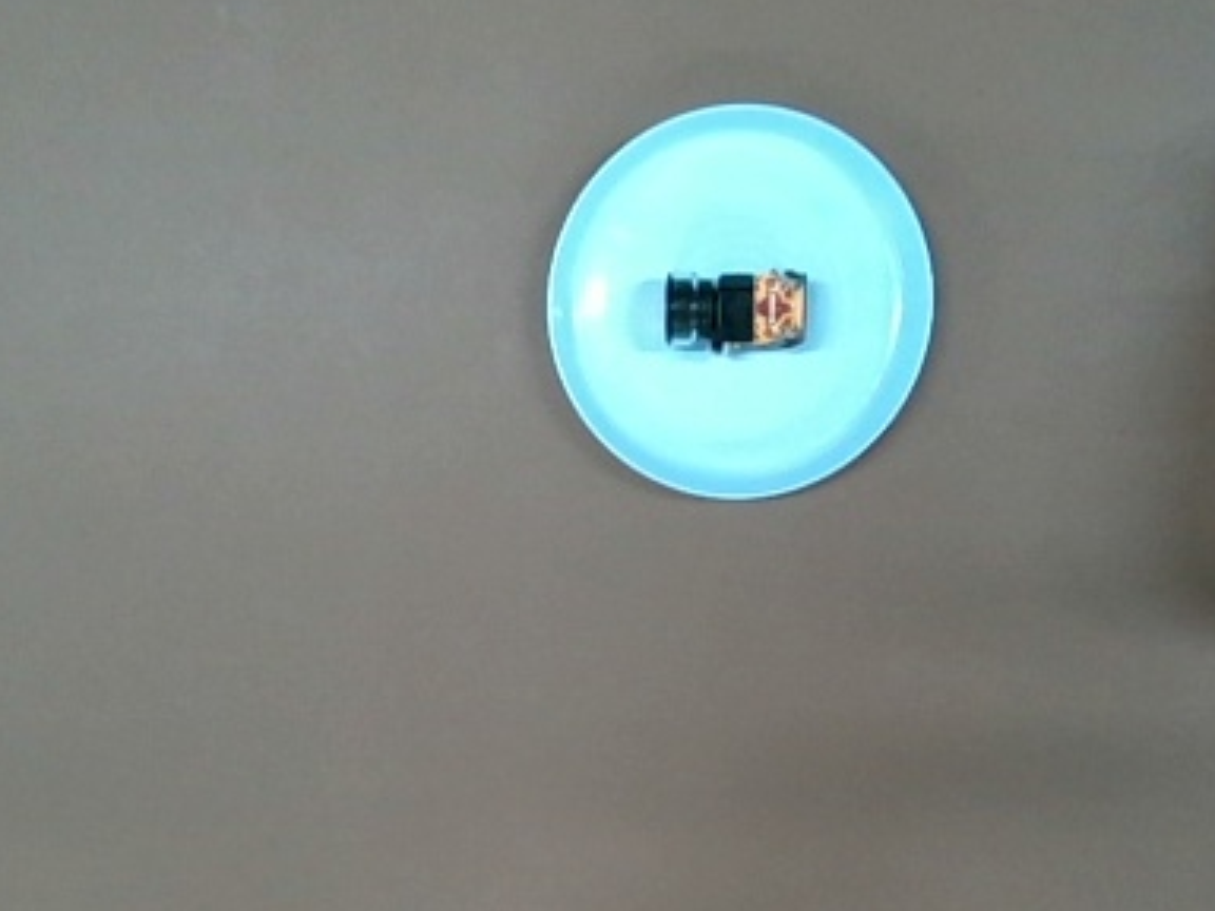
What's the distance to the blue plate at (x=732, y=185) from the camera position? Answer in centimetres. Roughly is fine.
59 centimetres
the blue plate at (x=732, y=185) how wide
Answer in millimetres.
186 millimetres
